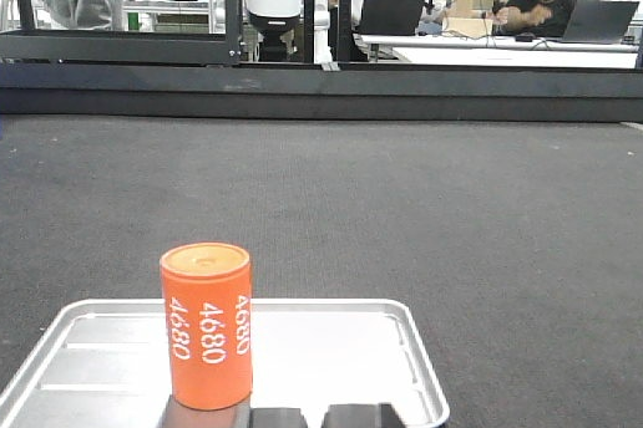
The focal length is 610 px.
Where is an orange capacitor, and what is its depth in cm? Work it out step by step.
Location: (207, 324)
Endpoints: (204, 242), (214, 410)
Apparent span = sqrt((214 - 204)**2 + (410 - 242)**2) = 168 px
Physical span ~ 9.0 cm
Depth = focal length * physical span / apparent span = 610 * 9.0 / 168 = 32.7 cm
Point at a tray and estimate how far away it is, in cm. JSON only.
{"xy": [95, 361], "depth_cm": 36.9}
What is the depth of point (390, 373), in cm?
36.3
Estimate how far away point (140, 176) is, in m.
0.720
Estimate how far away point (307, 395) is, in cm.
34.2
